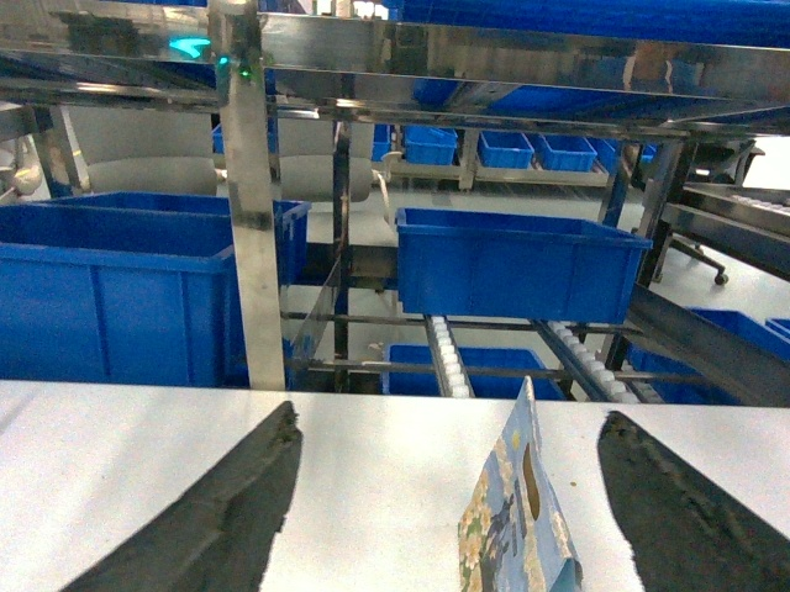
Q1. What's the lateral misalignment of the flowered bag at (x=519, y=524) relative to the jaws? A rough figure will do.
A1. 5 centimetres right

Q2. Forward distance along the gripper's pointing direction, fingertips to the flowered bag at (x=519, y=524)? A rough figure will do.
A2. 10 centimetres

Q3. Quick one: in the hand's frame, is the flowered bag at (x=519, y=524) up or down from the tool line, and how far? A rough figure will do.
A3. 18 centimetres down

